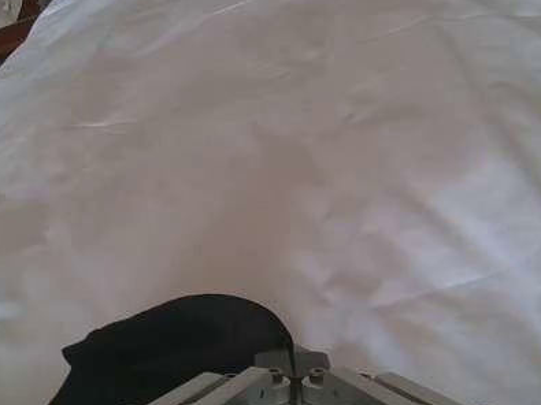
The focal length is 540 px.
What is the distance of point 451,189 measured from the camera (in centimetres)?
39.0

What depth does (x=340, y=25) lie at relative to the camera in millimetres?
645

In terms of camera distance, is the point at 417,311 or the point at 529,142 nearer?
the point at 417,311

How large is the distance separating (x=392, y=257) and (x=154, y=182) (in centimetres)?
25.5

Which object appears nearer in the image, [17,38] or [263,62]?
[263,62]

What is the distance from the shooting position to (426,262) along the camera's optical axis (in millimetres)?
353

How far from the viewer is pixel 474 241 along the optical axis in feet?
1.16

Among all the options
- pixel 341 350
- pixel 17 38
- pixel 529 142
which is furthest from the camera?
pixel 17 38

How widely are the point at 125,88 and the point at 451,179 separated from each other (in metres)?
0.47

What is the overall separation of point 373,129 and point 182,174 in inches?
7.13

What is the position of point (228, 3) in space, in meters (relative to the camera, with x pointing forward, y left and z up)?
(0.831, 0.064, 0.301)

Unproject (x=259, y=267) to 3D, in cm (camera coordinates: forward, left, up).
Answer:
(39.6, 0.8, -4.8)

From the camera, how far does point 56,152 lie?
24.68 inches

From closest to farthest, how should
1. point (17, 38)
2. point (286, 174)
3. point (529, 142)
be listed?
point (529, 142) → point (286, 174) → point (17, 38)

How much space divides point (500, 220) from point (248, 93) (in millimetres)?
323

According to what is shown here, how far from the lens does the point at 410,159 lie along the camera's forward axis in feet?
1.40

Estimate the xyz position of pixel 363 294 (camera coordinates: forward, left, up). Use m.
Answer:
(0.350, -0.061, -0.061)

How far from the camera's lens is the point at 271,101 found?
565 millimetres

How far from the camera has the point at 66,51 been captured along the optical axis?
90.9 centimetres

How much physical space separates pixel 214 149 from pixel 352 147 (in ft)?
0.47

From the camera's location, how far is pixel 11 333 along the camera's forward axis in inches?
16.51

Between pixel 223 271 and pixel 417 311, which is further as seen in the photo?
pixel 223 271

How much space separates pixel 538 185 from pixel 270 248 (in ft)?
0.63
